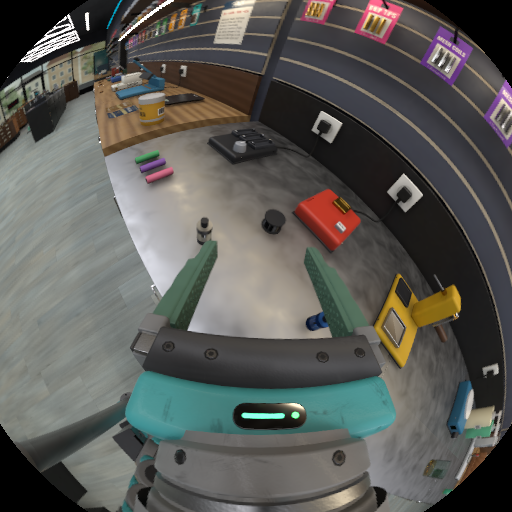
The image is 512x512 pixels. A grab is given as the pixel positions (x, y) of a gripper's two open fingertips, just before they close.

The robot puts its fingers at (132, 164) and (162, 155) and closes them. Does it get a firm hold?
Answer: Yes

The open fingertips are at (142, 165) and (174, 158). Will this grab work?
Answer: No

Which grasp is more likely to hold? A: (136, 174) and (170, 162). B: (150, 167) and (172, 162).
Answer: A

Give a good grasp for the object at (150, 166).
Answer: [[138, 173], [167, 162]]

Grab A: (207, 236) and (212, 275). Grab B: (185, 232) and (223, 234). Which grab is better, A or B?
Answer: B

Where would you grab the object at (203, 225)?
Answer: [[190, 233], [218, 232]]

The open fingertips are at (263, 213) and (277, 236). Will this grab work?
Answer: Yes

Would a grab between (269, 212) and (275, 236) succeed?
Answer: Yes

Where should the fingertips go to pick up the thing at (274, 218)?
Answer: [[257, 216], [286, 231]]

